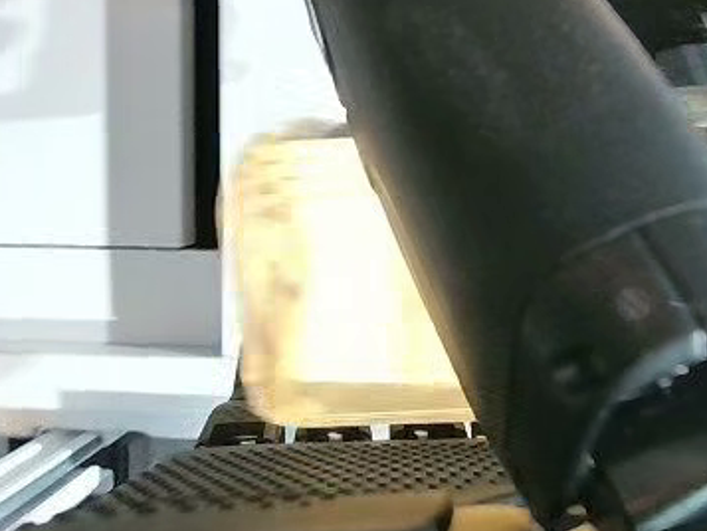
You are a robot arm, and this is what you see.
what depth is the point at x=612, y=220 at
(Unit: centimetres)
~4.9 centimetres

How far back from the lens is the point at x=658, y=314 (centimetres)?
~4.6 centimetres

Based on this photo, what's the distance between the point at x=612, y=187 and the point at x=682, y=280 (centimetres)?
~0.9 centimetres

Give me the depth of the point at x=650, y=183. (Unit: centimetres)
~4.9 centimetres

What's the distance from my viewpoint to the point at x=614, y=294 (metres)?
~0.047 metres

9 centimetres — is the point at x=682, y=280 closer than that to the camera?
yes

